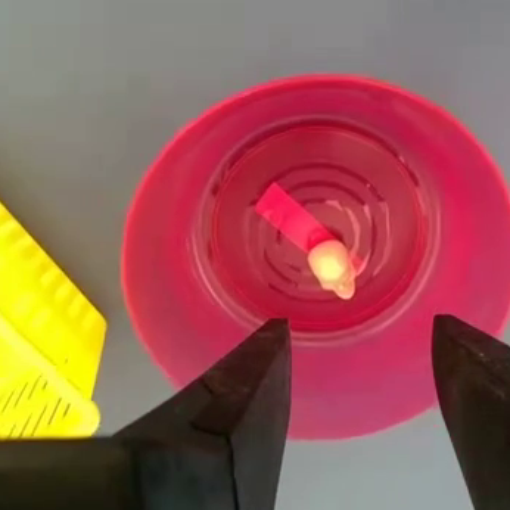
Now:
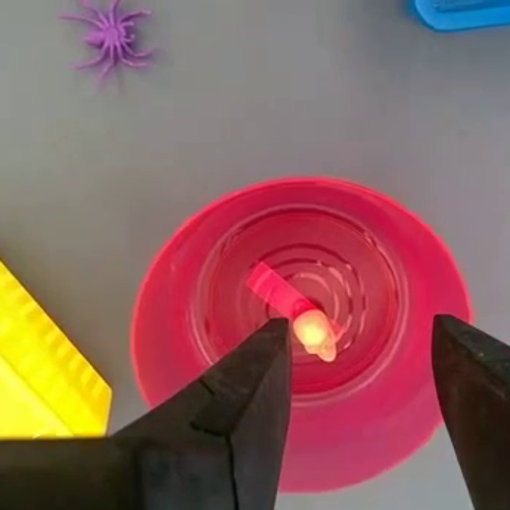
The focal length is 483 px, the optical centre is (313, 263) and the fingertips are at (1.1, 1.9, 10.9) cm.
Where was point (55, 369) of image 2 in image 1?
[38, 299]
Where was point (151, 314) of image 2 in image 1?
[143, 242]
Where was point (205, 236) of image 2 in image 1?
[208, 151]
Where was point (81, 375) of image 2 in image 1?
[70, 305]
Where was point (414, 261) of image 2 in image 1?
[451, 185]
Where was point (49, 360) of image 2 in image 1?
[31, 289]
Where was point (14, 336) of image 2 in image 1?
out of view
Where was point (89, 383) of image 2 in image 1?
[79, 315]
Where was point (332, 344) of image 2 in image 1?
[351, 279]
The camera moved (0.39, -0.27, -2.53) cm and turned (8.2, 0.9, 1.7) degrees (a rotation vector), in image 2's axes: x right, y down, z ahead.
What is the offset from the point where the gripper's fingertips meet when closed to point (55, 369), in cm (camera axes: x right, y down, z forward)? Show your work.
Match in image 1: (38, 299)
Lens distortion: small
With the camera's turn undone = (38, 299) rotated by (-8.2, -0.9, -1.7) degrees = (24, 379)
Disparity in x = 24 - 55 = -31 px
Pixels from centre = 24 - 313 = -289 px
Depth = (focal length * move right - pixels from centre * move ahead) / disparity = (483 * 0.39 - (-289) * (-2.53)) / (-31) = (188.37 - 731.17) / (-31) = -542.8 / (-31) = 17.5 cm
Right of the camera = (x - centre x) * depth / focal length = (55 - 313) * 17.5 / 483 = -9.3 cm
Down from the camera = (y - centre y) * depth / focal length = (369 - 263) * 17.5 / 483 = 3.8 cm
Offset = (right, down, depth) - fingertips = (-9.3, 3.8, 17.5) - (1.1, 1.9, 10.9) = (-10.4, 1.9, 6.6) cm
Between the fingers? no
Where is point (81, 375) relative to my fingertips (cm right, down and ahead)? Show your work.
Match in image 1: (70, 305)
Lens distortion: small
With the camera's turn undone = (70, 305) rotated by (-8.2, -0.9, -1.7) degrees = (57, 384)
Disparity in x = 57 - 81 = -24 px
Pixels from centre = 57 - 313 = -256 px
Depth = (focal length * move right - pixels from centre * move ahead) / disparity = (483 * 0.39 - (-256) * (-2.53)) / (-24) = (188.37 - 647.68) / (-24) = -459.31 / (-24) = 19.1 cm
Right of the camera = (x - centre x) * depth / focal length = (81 - 313) * 19.1 / 483 = -9.2 cm
Down from the camera = (y - centre y) * depth / focal length = (375 - 263) * 19.1 / 483 = 4.4 cm
Offset = (right, down, depth) - fingertips = (-9.2, 4.4, 19.1) - (1.1, 1.9, 10.9) = (-10.3, 2.5, 8.2) cm
Between the fingers? no
